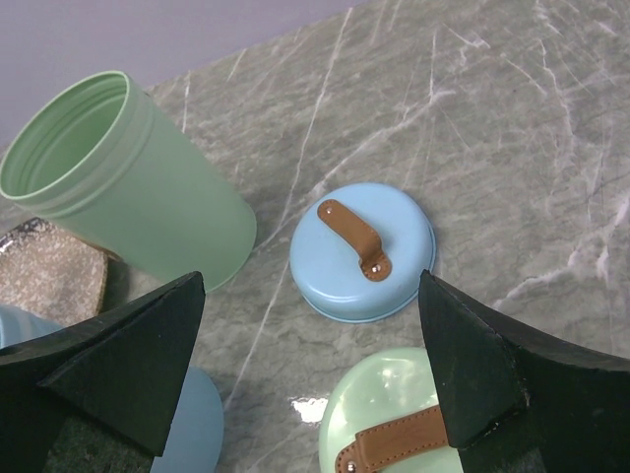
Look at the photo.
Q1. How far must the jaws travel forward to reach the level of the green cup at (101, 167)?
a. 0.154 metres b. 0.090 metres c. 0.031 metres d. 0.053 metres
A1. b

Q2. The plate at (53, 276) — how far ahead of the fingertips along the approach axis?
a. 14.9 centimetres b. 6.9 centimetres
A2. a

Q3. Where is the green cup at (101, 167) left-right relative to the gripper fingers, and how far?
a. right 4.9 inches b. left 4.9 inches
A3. b

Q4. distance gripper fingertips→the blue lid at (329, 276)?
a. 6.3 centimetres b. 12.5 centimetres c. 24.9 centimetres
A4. b

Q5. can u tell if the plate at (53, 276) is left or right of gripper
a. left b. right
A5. a

